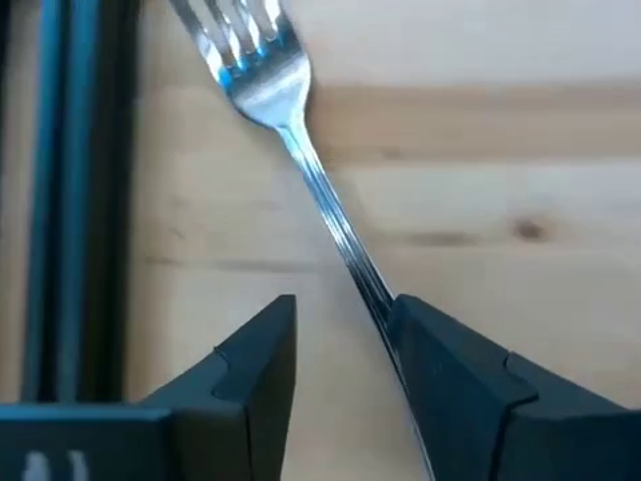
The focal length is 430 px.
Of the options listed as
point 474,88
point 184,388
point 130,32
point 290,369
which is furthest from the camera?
point 130,32

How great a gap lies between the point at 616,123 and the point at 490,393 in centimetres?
7.8

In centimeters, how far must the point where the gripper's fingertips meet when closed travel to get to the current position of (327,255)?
1.9

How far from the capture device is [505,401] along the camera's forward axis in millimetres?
60

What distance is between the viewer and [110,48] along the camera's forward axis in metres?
0.13

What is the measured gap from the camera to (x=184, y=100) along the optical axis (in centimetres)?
12.8

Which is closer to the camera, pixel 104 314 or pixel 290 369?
pixel 290 369

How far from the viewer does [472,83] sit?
0.362 ft

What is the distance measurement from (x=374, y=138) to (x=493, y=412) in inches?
2.95

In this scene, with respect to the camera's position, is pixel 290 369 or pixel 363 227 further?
pixel 363 227

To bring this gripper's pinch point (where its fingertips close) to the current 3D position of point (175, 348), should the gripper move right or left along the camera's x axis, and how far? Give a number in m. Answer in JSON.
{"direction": "left", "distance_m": 0.052}

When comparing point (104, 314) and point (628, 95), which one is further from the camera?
point (104, 314)

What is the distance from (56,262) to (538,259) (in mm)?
129

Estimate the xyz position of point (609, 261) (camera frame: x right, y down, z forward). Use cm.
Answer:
(6.9, 0.5, 10.2)

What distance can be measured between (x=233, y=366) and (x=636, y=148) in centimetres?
10.3

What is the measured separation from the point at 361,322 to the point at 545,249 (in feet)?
0.16

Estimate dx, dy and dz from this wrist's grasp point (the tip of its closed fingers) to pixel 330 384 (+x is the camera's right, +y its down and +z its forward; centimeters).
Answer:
(-0.7, 1.9, 0.7)

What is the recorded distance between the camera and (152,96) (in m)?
0.13

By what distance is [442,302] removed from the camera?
0.11m

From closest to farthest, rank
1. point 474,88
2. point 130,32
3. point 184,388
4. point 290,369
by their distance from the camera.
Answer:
point 184,388, point 290,369, point 474,88, point 130,32

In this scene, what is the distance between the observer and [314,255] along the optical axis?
0.12 meters

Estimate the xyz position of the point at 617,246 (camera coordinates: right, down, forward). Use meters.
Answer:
(0.070, 0.001, 0.102)

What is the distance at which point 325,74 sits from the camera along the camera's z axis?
0.390ft

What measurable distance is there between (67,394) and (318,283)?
7.6cm

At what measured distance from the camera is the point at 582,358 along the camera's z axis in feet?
0.34

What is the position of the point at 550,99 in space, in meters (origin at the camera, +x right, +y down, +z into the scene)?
(0.056, -0.035, 0.106)

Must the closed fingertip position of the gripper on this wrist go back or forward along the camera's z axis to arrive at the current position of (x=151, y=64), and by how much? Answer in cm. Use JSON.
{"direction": "forward", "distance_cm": 2.1}
